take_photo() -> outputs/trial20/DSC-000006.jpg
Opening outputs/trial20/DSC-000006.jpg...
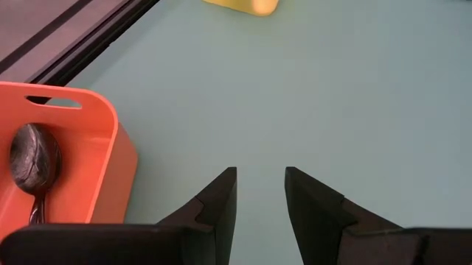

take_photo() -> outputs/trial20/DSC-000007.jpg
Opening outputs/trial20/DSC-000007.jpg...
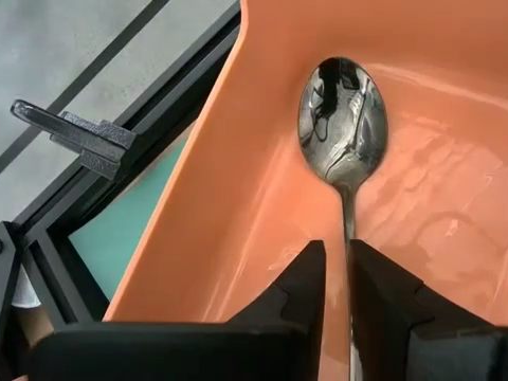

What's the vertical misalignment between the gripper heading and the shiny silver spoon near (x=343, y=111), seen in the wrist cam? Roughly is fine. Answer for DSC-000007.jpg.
Nudge it 4 centimeters up.
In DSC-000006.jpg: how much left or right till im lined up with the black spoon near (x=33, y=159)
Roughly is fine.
Estimate: 20 centimeters left.
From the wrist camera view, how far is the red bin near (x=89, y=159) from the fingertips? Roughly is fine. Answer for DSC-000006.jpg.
I'd put it at 21 centimeters.
